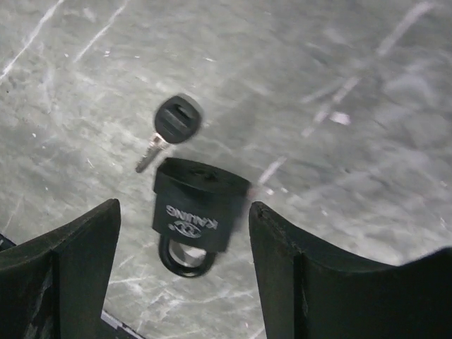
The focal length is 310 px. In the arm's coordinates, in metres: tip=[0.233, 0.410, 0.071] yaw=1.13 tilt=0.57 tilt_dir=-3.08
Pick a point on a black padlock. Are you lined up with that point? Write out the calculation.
Black padlock: pixel (200, 191)
Where the gripper would land: (205, 178)
Gap right in the image ≈ -0.001 m
Gap up in the image ≈ -0.005 m
Image right, in the arm's axes = (cos(yaw), sin(yaw)) = (cos(1.13), sin(1.13)) = (0.427, 0.904)
Image up, in the arm's axes = (-sin(yaw), cos(yaw)) = (-0.904, 0.427)
Move = gap right * image right + gap up * image up = -0.001 * (0.427, 0.904) + (-0.005) * (-0.904, 0.427) = (0.004, -0.003) m
Target = tip + move = (0.233, 0.410) + (0.004, -0.003) = (0.237, 0.407) m
Length of the move = sqrt(0.004^2 + (-0.003)^2) = 0.005 m
Lined up (within 0.02 m)? 0.005 < 0.02, so yes
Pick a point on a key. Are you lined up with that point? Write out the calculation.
Key: pixel (177, 118)
Where the gripper would land: (205, 178)
Gap right in the image ≈ -0.022 m
Gap up in the image ≈ 0.032 m
Image right, in the arm's axes = (cos(yaw), sin(yaw)) = (cos(1.13), sin(1.13)) = (0.427, 0.904)
Image up, in the arm's axes = (-sin(yaw), cos(yaw)) = (-0.904, 0.427)
Move = gap right * image right + gap up * image up = -0.022 * (0.427, 0.904) + 0.032 * (-0.904, 0.427) = (-0.038, -0.006) m
Target = tip + move = (0.233, 0.410) + (-0.038, -0.006) = (0.195, 0.404) m
Length of the move = sqrt((-0.038)^2 + (-0.006)^2) = 0.038 m
Lined up (within 0.02 m)? 0.038 >= 0.02, so no
